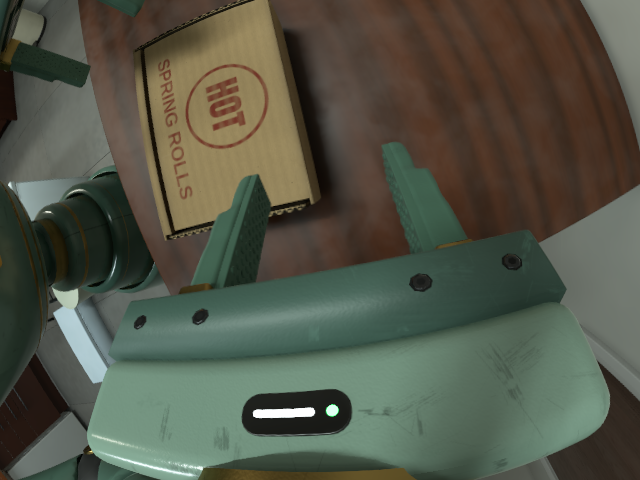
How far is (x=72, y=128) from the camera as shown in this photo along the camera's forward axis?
3.707ft

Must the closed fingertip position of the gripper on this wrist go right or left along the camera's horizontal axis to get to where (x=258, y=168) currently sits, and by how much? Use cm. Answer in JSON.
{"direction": "left", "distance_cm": 4.5}

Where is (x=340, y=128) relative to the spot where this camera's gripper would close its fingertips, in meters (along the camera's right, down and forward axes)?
(0.017, -0.067, 0.111)

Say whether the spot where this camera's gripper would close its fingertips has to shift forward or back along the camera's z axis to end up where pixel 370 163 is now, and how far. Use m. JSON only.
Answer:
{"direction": "forward", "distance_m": 0.115}

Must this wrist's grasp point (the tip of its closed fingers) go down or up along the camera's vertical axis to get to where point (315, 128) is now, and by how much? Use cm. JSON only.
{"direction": "up", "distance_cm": 6.8}

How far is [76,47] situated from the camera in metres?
1.038

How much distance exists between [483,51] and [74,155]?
1691mm

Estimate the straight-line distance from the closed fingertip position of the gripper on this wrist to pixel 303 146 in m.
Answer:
0.075

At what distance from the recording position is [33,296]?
0.889 ft

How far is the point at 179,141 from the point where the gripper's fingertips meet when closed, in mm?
135

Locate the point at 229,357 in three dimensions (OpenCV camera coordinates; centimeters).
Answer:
(-1.9, 2.5, 5.9)

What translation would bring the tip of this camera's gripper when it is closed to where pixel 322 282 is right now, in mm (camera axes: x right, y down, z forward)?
(-1, 41, -83)

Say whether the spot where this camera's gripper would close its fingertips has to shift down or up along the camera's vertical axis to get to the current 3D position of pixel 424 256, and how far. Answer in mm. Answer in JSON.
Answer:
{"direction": "down", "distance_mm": 36}

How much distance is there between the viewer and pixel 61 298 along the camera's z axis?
3.545ft

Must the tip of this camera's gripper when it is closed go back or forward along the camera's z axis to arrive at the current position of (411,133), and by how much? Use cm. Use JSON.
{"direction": "forward", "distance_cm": 10.5}

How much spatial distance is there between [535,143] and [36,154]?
6.953 feet

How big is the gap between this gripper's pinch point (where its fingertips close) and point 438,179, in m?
0.155

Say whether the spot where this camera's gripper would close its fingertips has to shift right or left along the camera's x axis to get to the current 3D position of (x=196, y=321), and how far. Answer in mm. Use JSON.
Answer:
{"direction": "left", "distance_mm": 31}

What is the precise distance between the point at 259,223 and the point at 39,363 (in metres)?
2.722

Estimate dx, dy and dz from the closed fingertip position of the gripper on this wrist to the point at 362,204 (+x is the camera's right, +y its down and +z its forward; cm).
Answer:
(3.7, 0.0, 12.3)
